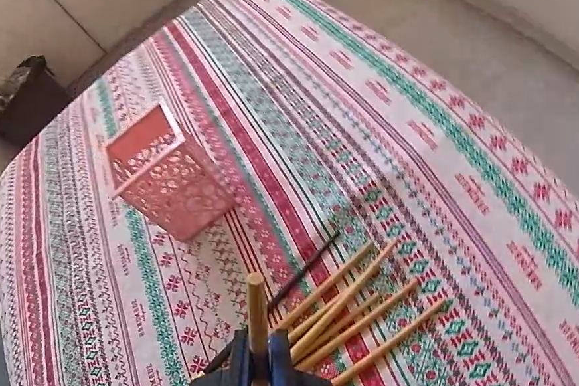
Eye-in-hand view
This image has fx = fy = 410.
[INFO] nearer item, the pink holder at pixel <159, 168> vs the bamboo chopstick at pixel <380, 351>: bamboo chopstick
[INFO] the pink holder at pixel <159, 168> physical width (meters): 0.075
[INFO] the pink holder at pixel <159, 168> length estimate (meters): 0.119
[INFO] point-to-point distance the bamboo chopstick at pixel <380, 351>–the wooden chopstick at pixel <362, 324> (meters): 0.025
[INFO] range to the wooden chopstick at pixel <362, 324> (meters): 0.285
